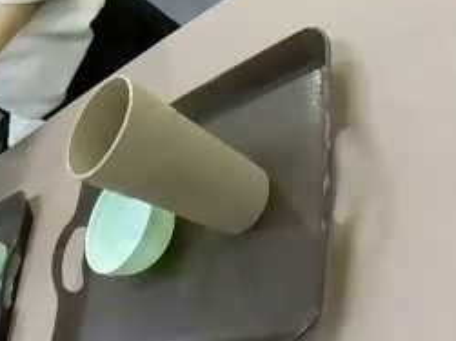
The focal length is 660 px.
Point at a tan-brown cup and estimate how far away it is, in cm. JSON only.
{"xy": [135, 147], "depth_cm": 46.5}
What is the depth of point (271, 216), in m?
0.550
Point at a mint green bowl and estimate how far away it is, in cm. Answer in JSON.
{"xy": [128, 234], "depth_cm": 62.8}
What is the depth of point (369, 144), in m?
0.487
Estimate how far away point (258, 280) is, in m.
0.539
